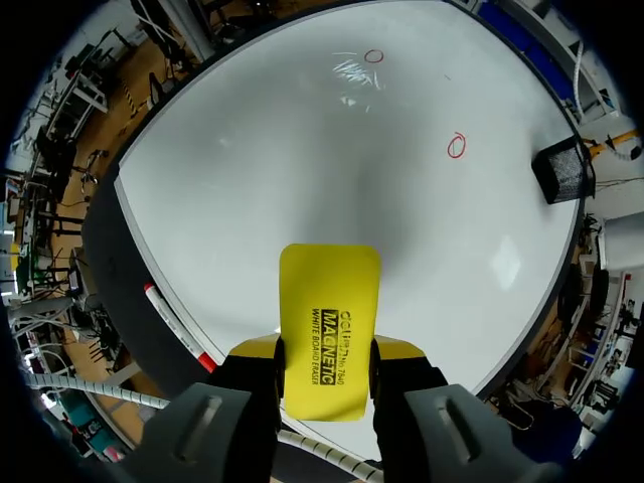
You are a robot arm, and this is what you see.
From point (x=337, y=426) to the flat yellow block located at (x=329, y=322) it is one hundred ninety-seven millimetres.
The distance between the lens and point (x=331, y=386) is eighty-nine millimetres.
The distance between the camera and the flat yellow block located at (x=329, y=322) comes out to ninety-one millimetres.
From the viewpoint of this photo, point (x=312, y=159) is one hundred eighty-five millimetres away.
